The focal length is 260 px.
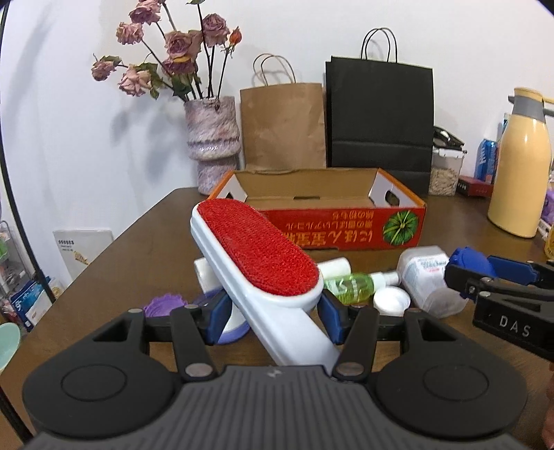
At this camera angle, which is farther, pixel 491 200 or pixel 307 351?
pixel 491 200

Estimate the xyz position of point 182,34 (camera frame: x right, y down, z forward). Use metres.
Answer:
(-0.182, -0.383, 0.370)

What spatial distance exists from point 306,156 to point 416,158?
0.887 ft

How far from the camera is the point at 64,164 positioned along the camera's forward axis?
742 mm

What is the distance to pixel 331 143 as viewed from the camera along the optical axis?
21.74 inches

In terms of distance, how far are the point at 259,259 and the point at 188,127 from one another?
52.9cm

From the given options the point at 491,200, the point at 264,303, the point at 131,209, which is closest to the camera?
the point at 264,303

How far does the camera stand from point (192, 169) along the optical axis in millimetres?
726

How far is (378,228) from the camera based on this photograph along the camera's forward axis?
13.91 inches

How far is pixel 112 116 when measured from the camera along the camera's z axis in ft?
2.155

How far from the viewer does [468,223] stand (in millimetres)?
435

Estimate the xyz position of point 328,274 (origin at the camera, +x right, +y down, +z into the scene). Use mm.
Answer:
(59, 49, 286)

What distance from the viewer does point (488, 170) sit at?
22.73 inches

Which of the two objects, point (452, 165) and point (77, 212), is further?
point (77, 212)

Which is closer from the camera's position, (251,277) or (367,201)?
(251,277)

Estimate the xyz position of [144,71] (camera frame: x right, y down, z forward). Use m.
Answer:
(-0.284, -0.342, 0.425)

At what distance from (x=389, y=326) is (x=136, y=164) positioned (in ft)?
2.773

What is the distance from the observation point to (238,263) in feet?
0.456

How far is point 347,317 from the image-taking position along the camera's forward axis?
108 mm

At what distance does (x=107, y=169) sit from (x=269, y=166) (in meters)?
0.585

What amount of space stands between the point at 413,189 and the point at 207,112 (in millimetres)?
524

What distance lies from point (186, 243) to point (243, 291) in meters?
0.319

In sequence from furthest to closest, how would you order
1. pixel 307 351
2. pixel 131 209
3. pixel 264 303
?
pixel 131 209 → pixel 264 303 → pixel 307 351
